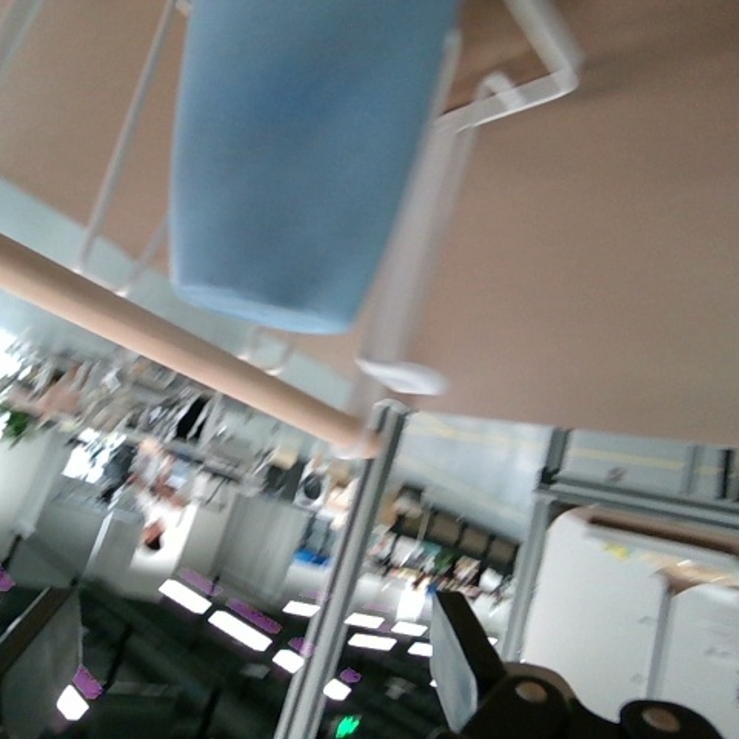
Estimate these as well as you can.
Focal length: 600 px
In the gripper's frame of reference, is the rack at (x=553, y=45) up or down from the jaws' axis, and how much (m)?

Move the gripper 0.186 metres up.

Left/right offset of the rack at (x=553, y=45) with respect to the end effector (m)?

Estimate: 0.111 metres right.

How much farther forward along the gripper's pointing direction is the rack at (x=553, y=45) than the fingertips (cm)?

The rack at (x=553, y=45): 8.6 centimetres.

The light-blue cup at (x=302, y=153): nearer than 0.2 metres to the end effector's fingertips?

yes

